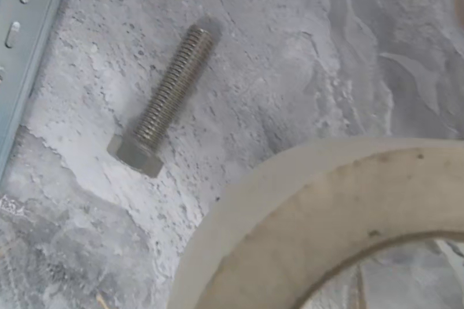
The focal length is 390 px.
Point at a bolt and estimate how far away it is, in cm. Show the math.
Position in the image: (134, 146)
Edge pixels: (130, 166), (200, 19)
Span in pixels = sqrt((200 - 130)**2 + (166 - 19)**2) = 163 px
Real span ~ 6.8 cm
Depth = focal length * real span / span in pixels = 390 * 6.8 / 163 = 16.3 cm
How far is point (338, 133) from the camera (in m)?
0.181
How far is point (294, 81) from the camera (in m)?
0.181
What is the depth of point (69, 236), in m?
0.177
